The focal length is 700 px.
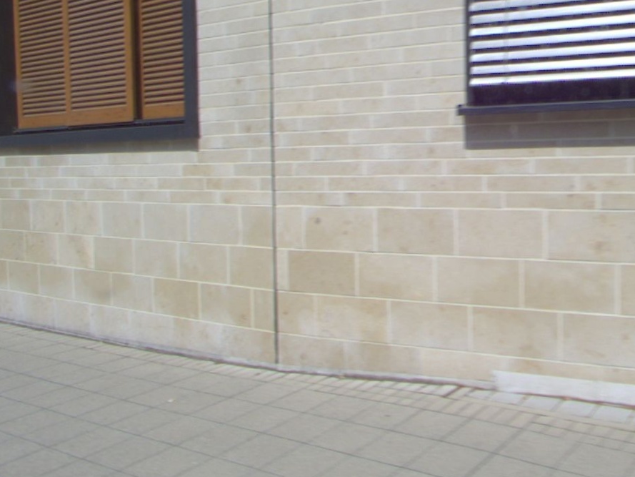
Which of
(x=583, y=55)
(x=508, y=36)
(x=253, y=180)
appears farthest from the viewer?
(x=253, y=180)

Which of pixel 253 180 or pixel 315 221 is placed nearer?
pixel 315 221

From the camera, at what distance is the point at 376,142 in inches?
167

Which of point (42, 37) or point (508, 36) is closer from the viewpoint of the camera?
point (508, 36)

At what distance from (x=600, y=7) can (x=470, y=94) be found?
86cm

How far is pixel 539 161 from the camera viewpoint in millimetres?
3683

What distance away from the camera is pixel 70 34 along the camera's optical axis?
6460mm

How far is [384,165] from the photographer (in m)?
4.22

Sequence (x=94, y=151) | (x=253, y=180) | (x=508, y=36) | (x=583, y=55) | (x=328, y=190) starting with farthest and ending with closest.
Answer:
(x=94, y=151), (x=253, y=180), (x=328, y=190), (x=508, y=36), (x=583, y=55)

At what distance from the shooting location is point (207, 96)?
507cm

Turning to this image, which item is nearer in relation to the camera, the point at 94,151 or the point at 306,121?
the point at 306,121

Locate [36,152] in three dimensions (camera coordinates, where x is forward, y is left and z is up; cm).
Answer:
(667, 240, 73)

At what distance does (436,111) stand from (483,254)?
84cm

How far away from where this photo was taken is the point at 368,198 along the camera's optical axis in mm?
4294

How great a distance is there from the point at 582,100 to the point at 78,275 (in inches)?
176

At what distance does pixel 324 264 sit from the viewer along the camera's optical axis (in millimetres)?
4505

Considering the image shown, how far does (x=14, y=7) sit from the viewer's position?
23.3ft

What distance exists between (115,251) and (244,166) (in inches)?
62.4

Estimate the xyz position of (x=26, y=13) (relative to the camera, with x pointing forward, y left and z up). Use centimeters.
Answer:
(706, 265, 202)

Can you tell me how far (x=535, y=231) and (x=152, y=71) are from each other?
3555 millimetres

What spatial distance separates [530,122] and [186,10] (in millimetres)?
3068

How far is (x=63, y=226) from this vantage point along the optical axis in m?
6.44

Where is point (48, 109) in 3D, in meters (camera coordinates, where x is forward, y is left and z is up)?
(6.90, 2.39, 1.14)
